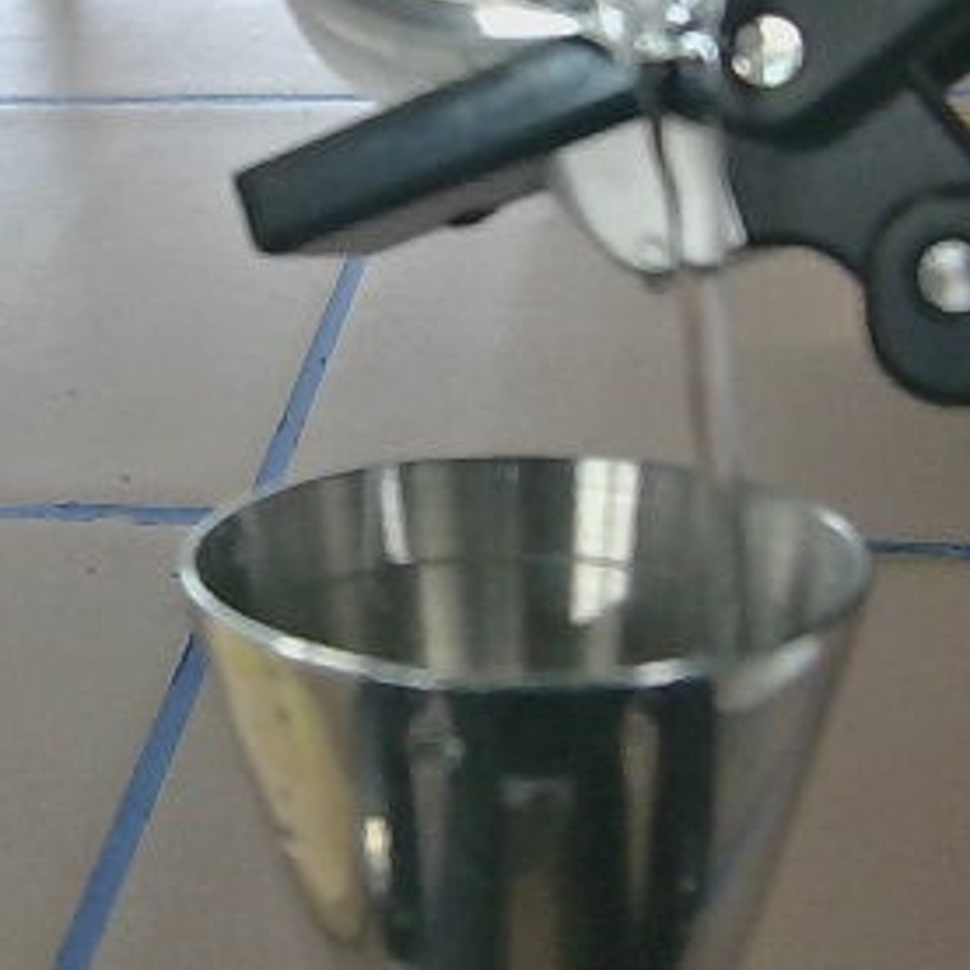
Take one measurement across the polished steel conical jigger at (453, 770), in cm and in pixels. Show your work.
True span: about 6.7 cm
Endpoints: (250, 770), (803, 770)
Span in pixels = 803 - 250 = 553 px
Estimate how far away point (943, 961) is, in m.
0.417
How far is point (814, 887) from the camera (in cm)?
44.1
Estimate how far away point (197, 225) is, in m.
0.831
